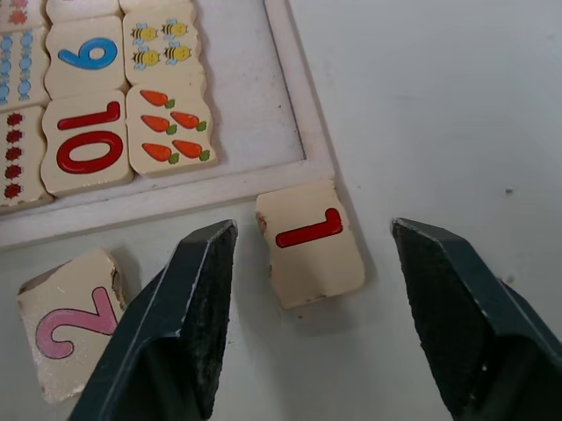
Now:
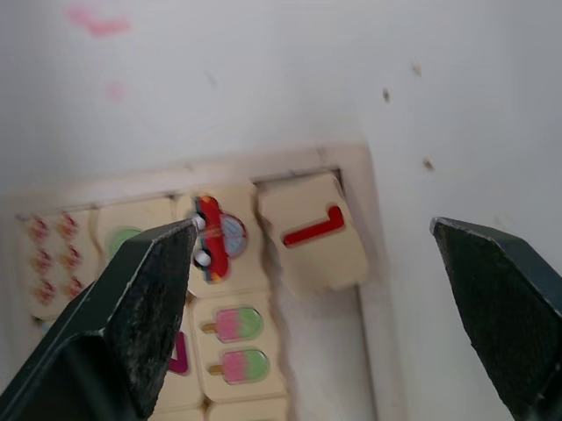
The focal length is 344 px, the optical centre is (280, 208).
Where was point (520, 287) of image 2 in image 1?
on the gripper
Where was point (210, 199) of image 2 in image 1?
out of view
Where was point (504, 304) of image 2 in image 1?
on the gripper
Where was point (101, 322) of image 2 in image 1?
on the gripper
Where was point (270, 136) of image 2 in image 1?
out of view
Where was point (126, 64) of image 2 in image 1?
out of view
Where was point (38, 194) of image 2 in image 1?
out of view
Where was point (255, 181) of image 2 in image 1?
out of view
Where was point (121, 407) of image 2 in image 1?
on the gripper
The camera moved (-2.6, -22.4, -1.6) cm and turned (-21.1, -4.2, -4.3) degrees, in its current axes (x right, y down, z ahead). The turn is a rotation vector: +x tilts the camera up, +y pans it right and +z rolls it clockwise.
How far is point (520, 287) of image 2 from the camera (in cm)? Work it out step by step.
Match in image 1: it moves with the camera, so can't triangulate
Depth: about 6.5 cm
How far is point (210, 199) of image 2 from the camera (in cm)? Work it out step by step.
Match in image 1: out of view, so can't triangulate
Depth: about 11.3 cm
